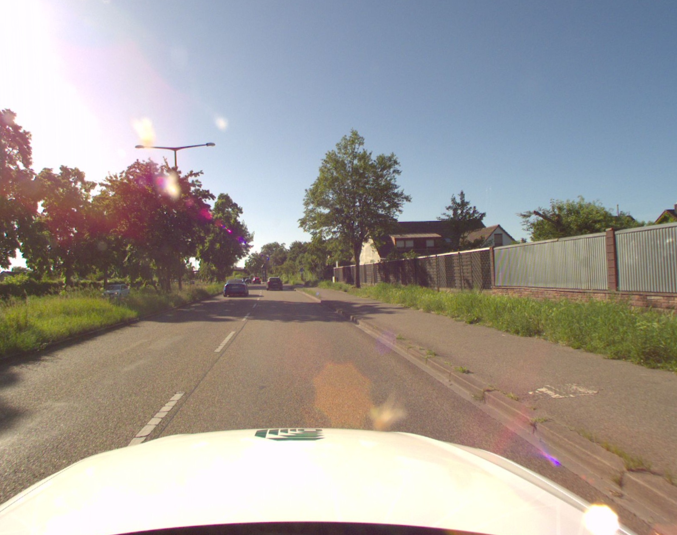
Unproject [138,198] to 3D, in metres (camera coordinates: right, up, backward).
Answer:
(-11.29, 3.83, -21.77)

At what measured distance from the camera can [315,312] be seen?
17.5m

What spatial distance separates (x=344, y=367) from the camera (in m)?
6.87

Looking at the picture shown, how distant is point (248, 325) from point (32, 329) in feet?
18.9

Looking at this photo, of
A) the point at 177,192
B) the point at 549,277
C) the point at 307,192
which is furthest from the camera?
the point at 307,192

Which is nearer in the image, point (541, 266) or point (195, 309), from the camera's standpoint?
point (541, 266)

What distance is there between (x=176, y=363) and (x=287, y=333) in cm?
415

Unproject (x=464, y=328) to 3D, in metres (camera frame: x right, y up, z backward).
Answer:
(2.88, -1.41, -10.17)

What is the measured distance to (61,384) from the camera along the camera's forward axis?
557 cm

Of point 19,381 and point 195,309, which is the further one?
point 195,309

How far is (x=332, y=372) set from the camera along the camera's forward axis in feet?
21.2

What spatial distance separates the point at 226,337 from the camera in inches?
393

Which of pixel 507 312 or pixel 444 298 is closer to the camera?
pixel 507 312

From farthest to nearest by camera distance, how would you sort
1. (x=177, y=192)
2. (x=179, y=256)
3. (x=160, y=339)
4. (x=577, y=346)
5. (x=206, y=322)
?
(x=179, y=256) > (x=177, y=192) > (x=206, y=322) > (x=160, y=339) > (x=577, y=346)

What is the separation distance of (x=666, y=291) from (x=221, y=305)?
17918mm

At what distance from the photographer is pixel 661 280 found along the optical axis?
35.6 ft

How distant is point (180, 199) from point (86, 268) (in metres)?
23.9

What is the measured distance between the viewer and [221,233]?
5874 centimetres

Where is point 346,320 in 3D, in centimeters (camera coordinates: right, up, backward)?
(16, -178, -1415)

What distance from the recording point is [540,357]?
6.85 m

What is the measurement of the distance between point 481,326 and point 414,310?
4.62m

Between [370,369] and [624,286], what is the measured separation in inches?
337

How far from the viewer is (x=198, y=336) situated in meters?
10.5
